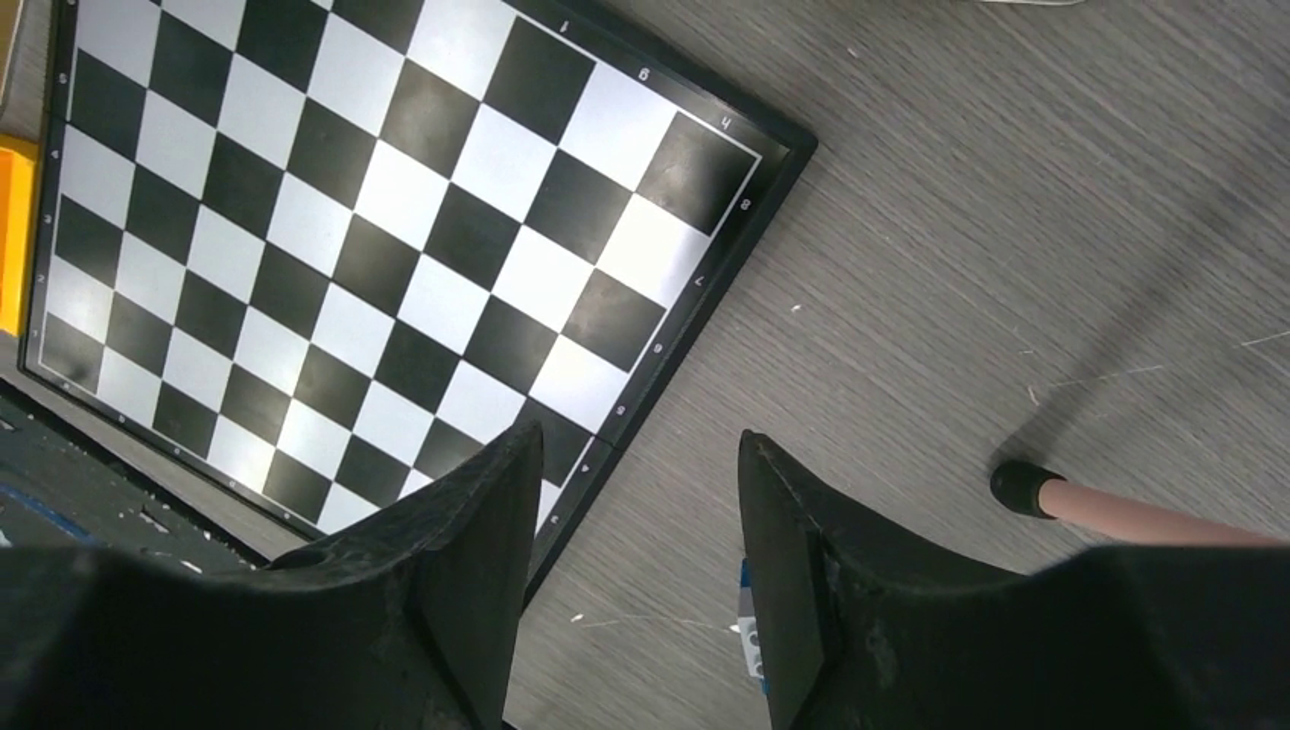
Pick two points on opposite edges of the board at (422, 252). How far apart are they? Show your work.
Physical size ≈ 27.7 cm
Edge pixels: (55, 38), (659, 391)
Apparent size = √((659 − 55)² + (391 − 38)²) = 700 px
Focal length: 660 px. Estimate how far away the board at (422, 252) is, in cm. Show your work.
Depth = focal length × physical size / apparent size = 660 × 27.7 / 700 = 26.1 cm
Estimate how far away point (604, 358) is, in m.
0.262
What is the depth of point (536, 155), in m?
0.238
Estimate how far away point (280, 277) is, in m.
0.277
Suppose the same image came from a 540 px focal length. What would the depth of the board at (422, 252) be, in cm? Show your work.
Depth = focal length × physical size / apparent size = 540 × 27.7 / 700 = 21.4 cm
